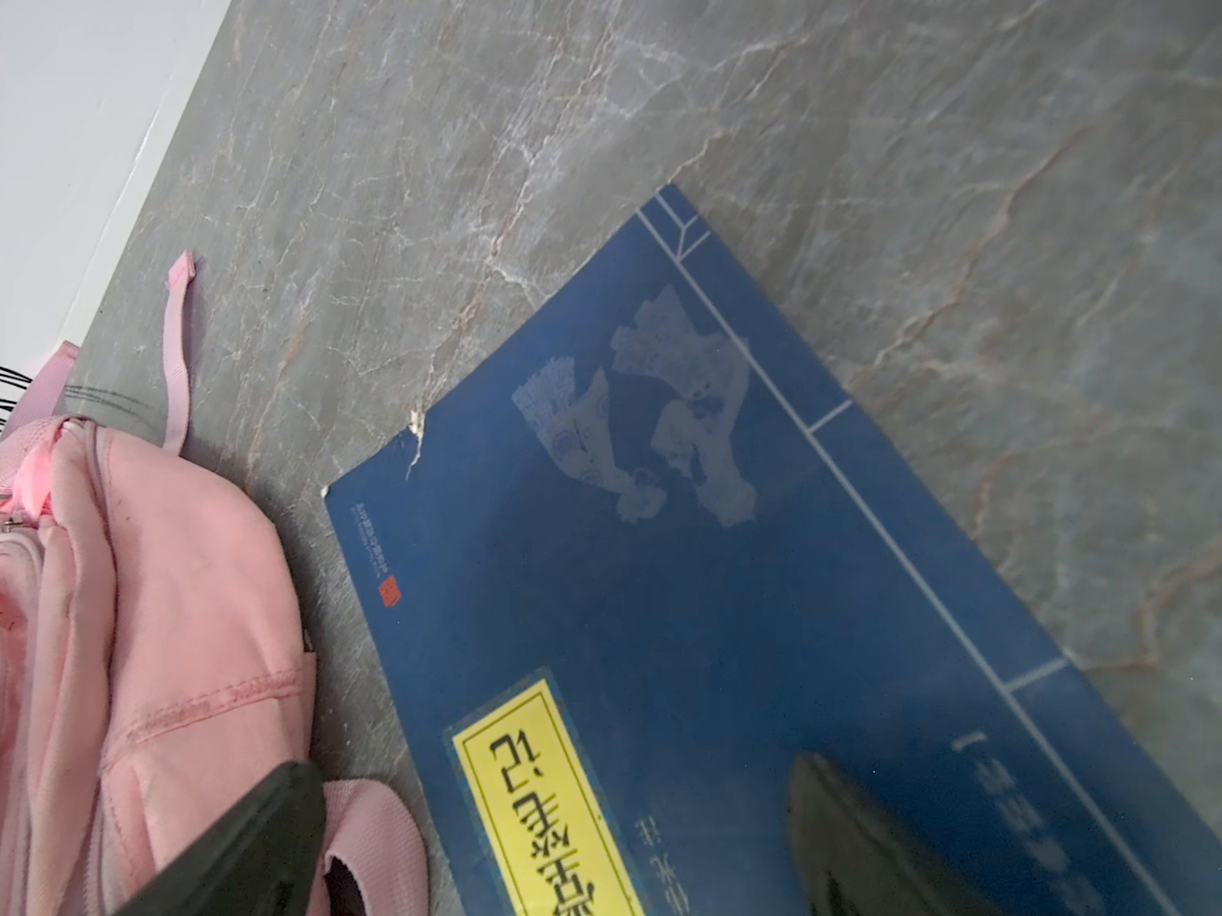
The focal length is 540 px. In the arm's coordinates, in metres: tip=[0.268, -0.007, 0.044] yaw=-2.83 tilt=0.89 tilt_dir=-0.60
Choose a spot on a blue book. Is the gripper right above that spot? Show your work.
Blue book: at (755, 734)
Spot straight below the gripper: (617, 752)
Error right in the picture ≈ 0.027 m
Error up in the picture ≈ 0.007 m
Picture right, in the arm's axes = (cos(yaw), sin(yaw)) = (cos(-2.83), sin(-2.83)) = (-0.952, -0.307)
Picture up, in the arm's axes = (-sin(yaw), cos(yaw)) = (0.307, -0.952)
Move = error right × picture right + error up × picture up = 0.027 × (-0.952, -0.307) + 0.007 × (0.307, -0.952) = (-0.024, -0.015) m
Target = tip + move = (0.268, -0.007) + (-0.024, -0.015) = (0.244, -0.022) m
Length of the move = √((-0.024)² + (-0.015)²) = 0.028 m
Lined up (within 0.02 m)? 0.028 ≥ 0.02, so no
